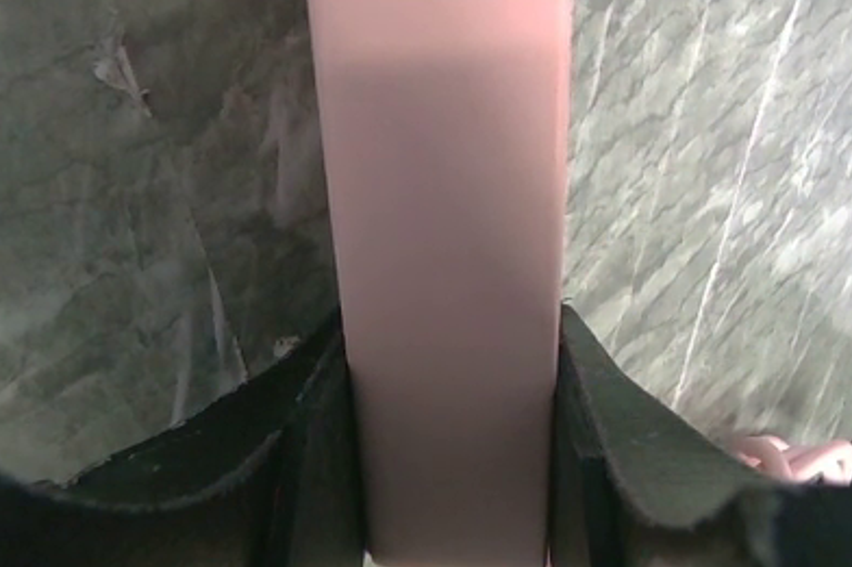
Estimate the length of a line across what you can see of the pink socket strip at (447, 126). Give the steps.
Actual span ≈ 2.6 cm
Edges: (324, 139), (566, 114)
Apparent span = √((566 − 324)² + (139 − 114)²) = 243 px
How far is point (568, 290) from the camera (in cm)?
19.6
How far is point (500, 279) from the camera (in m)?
0.099
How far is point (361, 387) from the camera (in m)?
0.110
